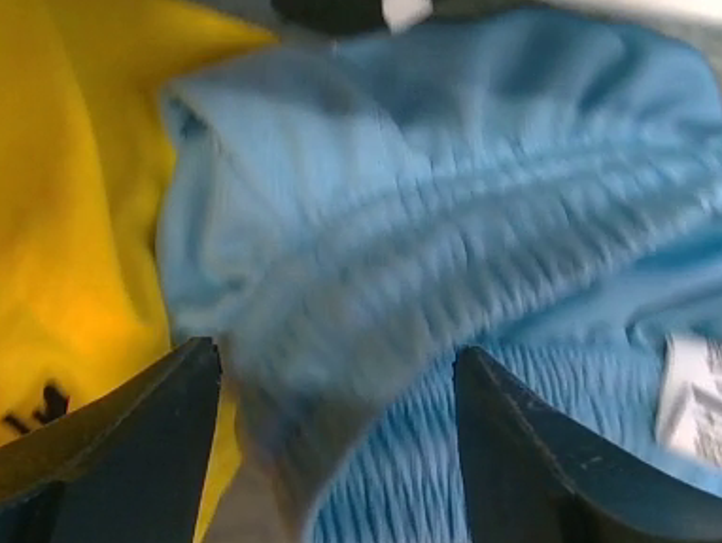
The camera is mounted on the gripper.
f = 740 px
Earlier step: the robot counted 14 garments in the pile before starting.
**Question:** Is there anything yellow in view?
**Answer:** Yes, on the left.

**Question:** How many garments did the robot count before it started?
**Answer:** The robot counted 14 garments.

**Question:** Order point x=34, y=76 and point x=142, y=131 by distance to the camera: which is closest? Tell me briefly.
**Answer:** Of point x=34, y=76 and point x=142, y=131, the camera is closer to point x=34, y=76.

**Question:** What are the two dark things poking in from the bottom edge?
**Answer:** Gripper fingers

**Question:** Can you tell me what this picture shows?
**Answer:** Two dark gripper fingers are positioned over crumpled light blue fabric with a ribbed band, next to a bright yellow fabric-like item with black marks.

